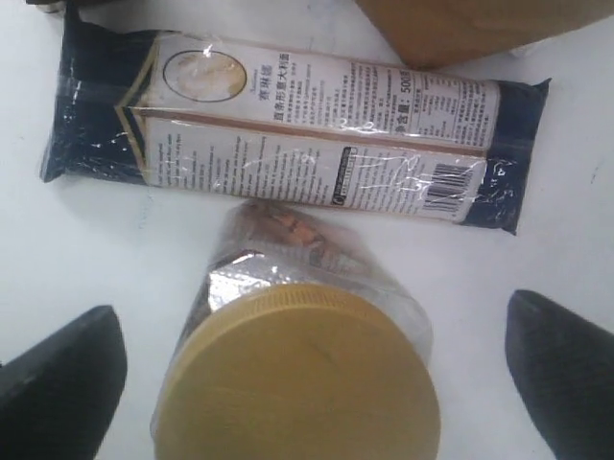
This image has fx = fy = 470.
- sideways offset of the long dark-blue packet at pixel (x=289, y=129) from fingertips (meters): left: 0.010
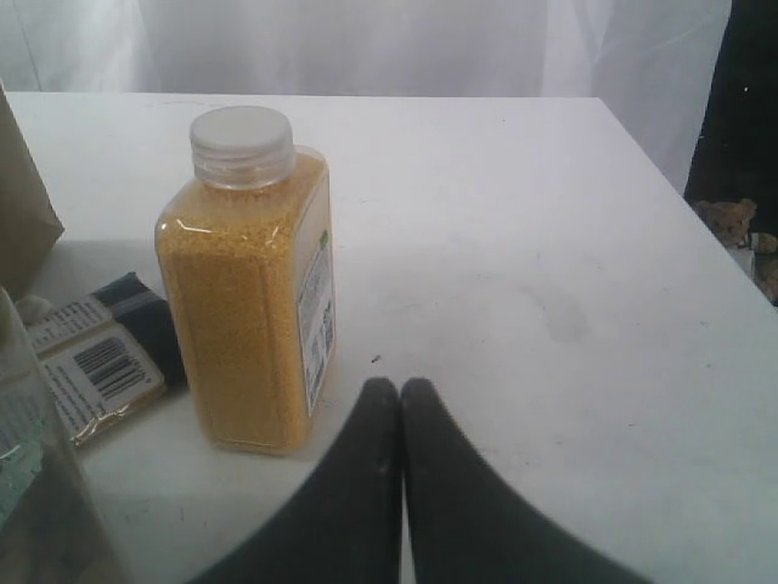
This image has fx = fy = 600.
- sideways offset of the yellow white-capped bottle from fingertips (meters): left: 0.059
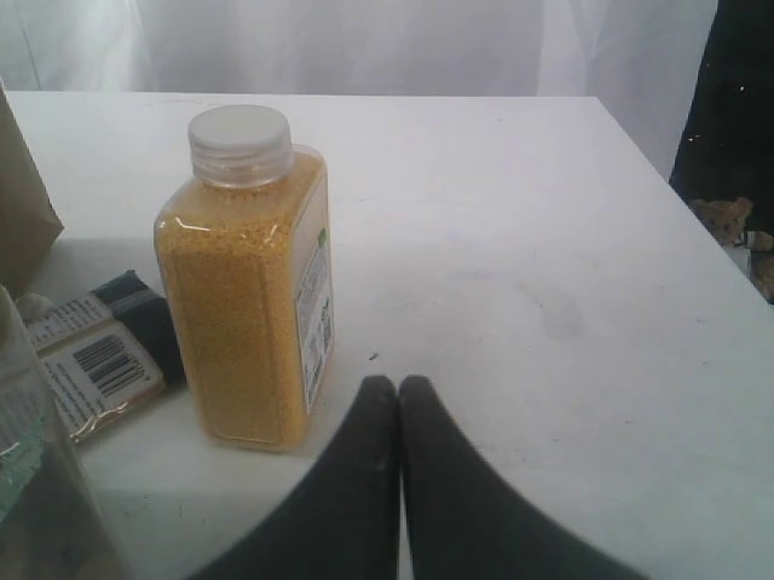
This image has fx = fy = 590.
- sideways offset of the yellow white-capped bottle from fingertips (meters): left: 0.058
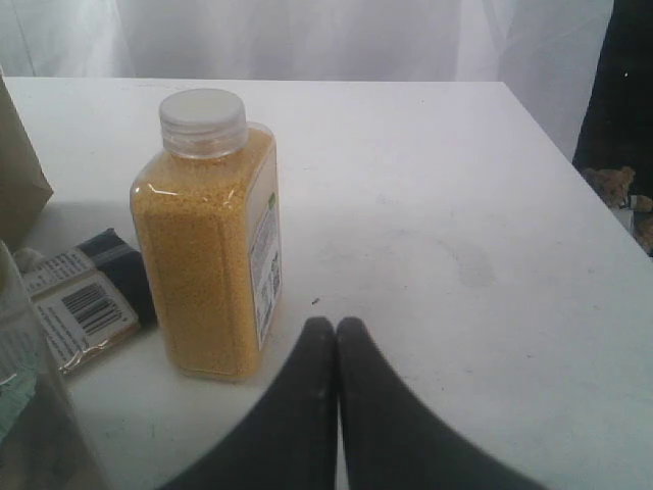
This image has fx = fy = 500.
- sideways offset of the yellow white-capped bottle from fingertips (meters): left: 0.056
